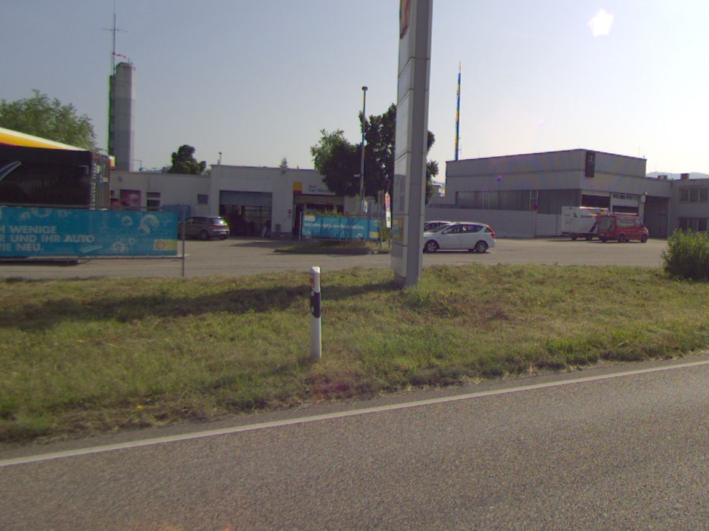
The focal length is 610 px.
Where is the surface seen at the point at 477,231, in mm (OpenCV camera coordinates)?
(6374, -1655, 30661)

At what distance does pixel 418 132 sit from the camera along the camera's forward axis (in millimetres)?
12021

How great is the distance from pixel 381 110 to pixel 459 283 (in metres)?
31.1

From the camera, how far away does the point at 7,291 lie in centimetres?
1069

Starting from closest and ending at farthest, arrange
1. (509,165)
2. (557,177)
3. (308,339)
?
(308,339) → (557,177) → (509,165)

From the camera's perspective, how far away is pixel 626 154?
6083 centimetres

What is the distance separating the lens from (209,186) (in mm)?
44938

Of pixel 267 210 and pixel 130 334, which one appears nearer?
pixel 130 334

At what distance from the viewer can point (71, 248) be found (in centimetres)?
1428

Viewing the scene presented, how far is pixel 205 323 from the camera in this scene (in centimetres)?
852

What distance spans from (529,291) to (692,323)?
3.40m

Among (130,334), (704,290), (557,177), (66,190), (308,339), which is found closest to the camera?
(308,339)

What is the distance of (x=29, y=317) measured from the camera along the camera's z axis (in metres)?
8.73

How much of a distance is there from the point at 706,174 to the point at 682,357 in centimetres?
6395

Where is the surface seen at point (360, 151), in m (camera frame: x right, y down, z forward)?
(0.43, -7.17, 39.90)

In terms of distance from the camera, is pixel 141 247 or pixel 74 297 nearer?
pixel 74 297

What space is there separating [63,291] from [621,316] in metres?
9.17

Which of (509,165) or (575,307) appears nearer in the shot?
(575,307)

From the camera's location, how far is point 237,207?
55809mm

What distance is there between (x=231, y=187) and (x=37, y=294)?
36.3m

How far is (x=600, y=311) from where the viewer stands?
32.4 ft

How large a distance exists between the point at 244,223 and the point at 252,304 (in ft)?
134

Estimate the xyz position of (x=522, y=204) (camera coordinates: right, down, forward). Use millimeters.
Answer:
(18481, -6424, 64547)
